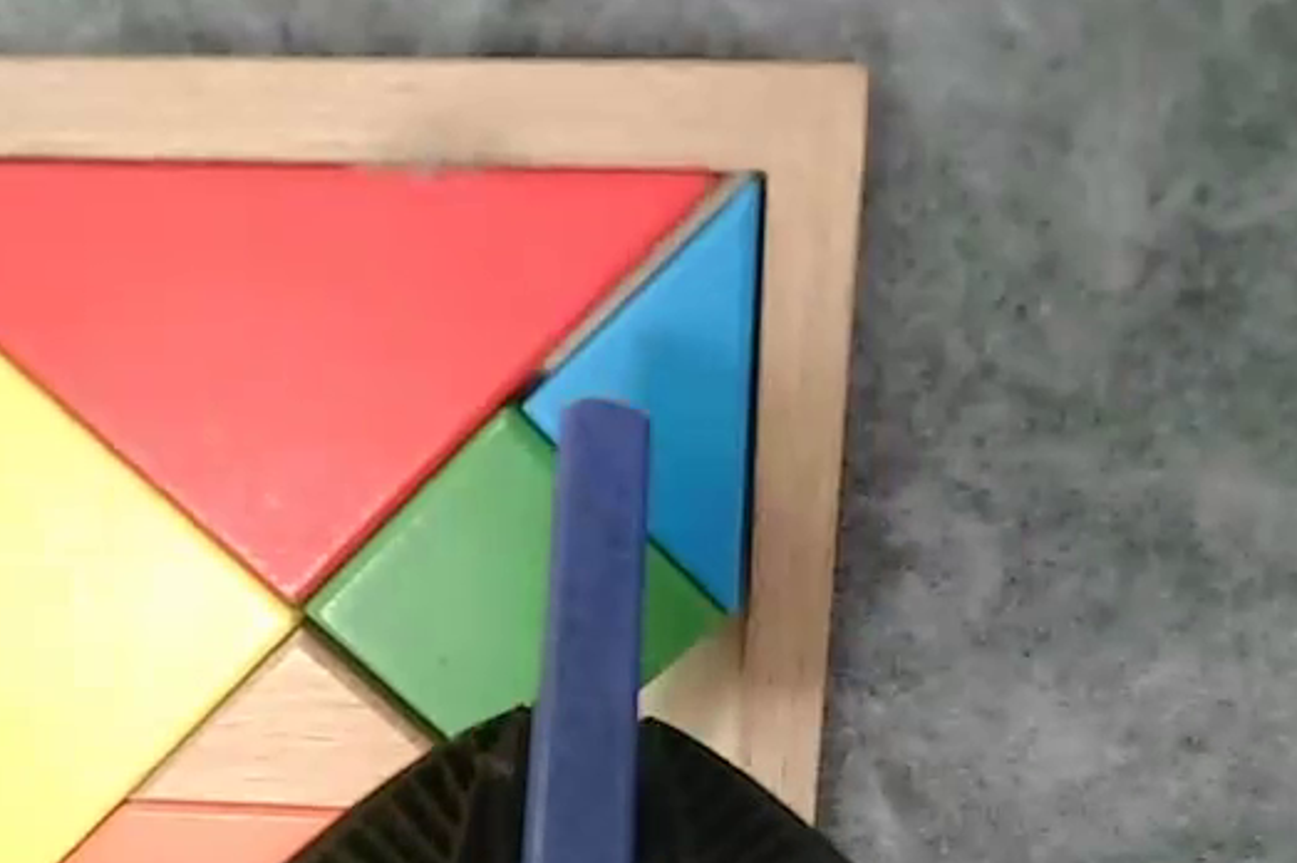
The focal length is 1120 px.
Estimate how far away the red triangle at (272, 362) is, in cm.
12.7
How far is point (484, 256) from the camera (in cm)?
12.0
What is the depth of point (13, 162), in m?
0.120
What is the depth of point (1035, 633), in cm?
14.3
